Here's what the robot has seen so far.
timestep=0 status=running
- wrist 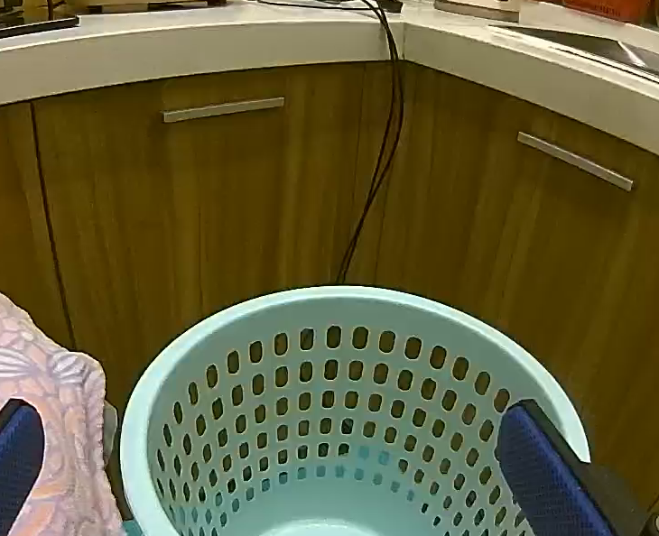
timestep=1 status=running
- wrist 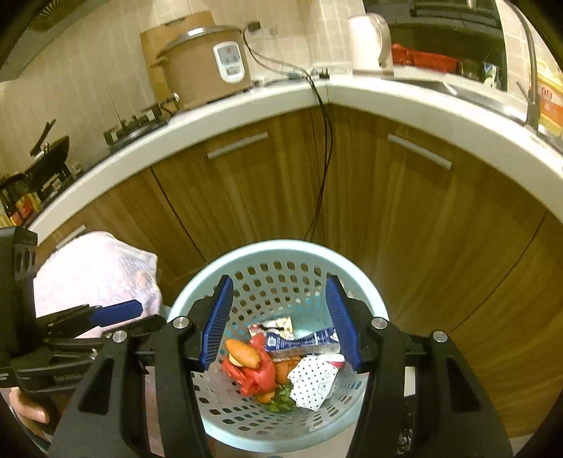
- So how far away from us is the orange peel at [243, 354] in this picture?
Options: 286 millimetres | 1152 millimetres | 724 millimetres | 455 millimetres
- 286 millimetres
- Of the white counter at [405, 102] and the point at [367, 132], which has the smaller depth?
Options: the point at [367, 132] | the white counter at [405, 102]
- the white counter at [405, 102]
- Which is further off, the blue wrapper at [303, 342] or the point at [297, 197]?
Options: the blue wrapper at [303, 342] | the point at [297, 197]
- the point at [297, 197]
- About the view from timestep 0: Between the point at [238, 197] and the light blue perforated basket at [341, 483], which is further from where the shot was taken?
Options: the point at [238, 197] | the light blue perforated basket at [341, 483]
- the point at [238, 197]
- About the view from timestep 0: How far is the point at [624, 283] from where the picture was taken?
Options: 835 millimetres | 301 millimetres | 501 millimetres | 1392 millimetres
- 501 millimetres
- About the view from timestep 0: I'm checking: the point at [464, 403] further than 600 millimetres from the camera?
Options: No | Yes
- No
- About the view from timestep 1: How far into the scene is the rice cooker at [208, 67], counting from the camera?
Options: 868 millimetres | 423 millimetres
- 423 millimetres
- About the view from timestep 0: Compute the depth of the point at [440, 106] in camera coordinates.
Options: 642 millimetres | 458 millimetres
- 642 millimetres
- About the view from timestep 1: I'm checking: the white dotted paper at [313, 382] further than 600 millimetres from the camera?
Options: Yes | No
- No
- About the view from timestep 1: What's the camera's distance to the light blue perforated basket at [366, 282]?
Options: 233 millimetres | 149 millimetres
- 233 millimetres
